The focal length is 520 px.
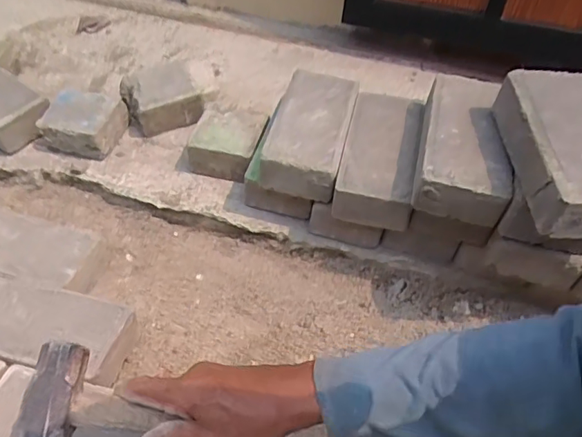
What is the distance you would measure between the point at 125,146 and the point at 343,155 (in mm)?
377

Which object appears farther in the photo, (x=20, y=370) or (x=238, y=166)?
(x=238, y=166)

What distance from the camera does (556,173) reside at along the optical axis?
0.531m

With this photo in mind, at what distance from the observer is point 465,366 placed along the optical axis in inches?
14.69

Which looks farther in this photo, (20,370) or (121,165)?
(121,165)

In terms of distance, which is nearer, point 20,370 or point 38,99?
point 20,370

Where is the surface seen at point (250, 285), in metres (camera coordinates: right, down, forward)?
(-0.058, 0.096, 0.746)

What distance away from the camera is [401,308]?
740mm

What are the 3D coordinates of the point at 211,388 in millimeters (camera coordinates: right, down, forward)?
(-60, 128, 392)

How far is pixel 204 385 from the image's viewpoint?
395 mm

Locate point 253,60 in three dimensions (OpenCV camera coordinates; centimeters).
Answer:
(-7.2, -30.3, 100.0)

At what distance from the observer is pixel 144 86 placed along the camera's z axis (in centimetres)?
84.4

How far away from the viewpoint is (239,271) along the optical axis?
768mm

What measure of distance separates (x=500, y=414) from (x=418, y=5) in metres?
0.858

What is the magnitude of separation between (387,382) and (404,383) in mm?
12

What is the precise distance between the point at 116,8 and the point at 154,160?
1.487 ft

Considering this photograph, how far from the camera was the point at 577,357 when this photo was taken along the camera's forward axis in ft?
1.157

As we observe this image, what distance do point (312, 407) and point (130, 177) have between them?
554mm

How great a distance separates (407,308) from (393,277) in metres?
0.048

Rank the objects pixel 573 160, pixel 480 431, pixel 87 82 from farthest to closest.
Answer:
pixel 87 82, pixel 573 160, pixel 480 431

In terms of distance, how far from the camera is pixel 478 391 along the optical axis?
367mm

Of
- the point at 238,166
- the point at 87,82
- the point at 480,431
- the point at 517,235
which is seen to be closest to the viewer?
the point at 480,431

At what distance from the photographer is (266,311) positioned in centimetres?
71.3
